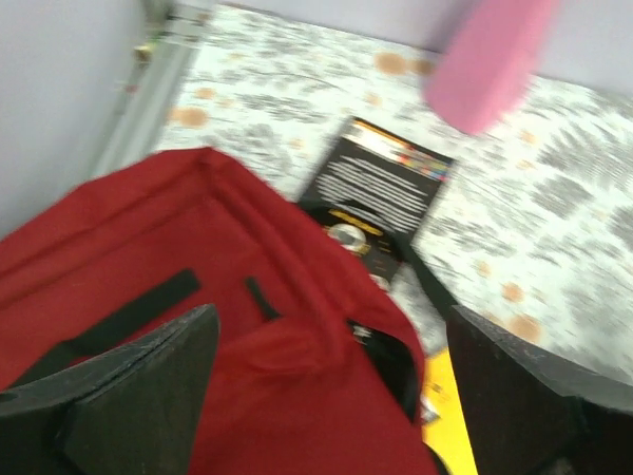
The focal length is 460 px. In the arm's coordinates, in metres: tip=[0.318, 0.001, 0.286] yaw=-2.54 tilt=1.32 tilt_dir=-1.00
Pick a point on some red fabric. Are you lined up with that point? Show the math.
Red fabric: pixel (307, 440)
Where the gripper would land, going straight down: (298, 405)
Error right in the image: about 0.007 m
Error up in the image: about -0.025 m
Image right, in the arm's axes = (cos(yaw), sin(yaw)) = (cos(-2.54), sin(-2.54)) = (-0.824, -0.566)
Image up, in the arm's axes = (-sin(yaw), cos(yaw)) = (0.566, -0.824)
Move = error right * image right + error up * image up = 0.007 * (-0.824, -0.566) + (-0.025) * (0.566, -0.824) = (-0.020, 0.017) m
Goal = tip + move = (0.318, 0.001) + (-0.020, 0.017) = (0.298, 0.018) m
Length of the move = sqrt((-0.020)^2 + 0.017^2) = 0.026 m
Lined up (within 0.02 m)? 0.026 >= 0.02, so no
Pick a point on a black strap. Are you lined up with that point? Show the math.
Black strap: pixel (121, 324)
Where the gripper would land, going straight down: (298, 405)
Error right in the image: about -0.148 m
Error up in the image: about 0.065 m
Image right, in the arm's axes = (cos(yaw), sin(yaw)) = (cos(-2.54), sin(-2.54)) = (-0.824, -0.566)
Image up, in the arm's axes = (-sin(yaw), cos(yaw)) = (0.566, -0.824)
Move = error right * image right + error up * image up = -0.148 * (-0.824, -0.566) + 0.065 * (0.566, -0.824) = (0.159, 0.030) m
Goal = tip + move = (0.318, 0.001) + (0.159, 0.030) = (0.477, 0.031) m
Length of the move = sqrt(0.159^2 + 0.030^2) = 0.162 m
Lined up (within 0.02 m)? 0.162 >= 0.02, so no
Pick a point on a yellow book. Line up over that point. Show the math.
Yellow book: pixel (444, 419)
Where the gripper would land, going straight down: (298, 405)
Error right in the image: about 0.128 m
Error up in the image: about -0.004 m
Image right, in the arm's axes = (cos(yaw), sin(yaw)) = (cos(-2.54), sin(-2.54)) = (-0.824, -0.566)
Image up, in the arm's axes = (-sin(yaw), cos(yaw)) = (0.566, -0.824)
Move = error right * image right + error up * image up = 0.128 * (-0.824, -0.566) + (-0.004) * (0.566, -0.824) = (-0.108, -0.069) m
Goal = tip + move = (0.318, 0.001) + (-0.108, -0.069) = (0.210, -0.068) m
Length of the move = sqrt((-0.108)^2 + (-0.069)^2) = 0.128 m
Already lined up (within 0.02 m)? 0.128 >= 0.02, so no
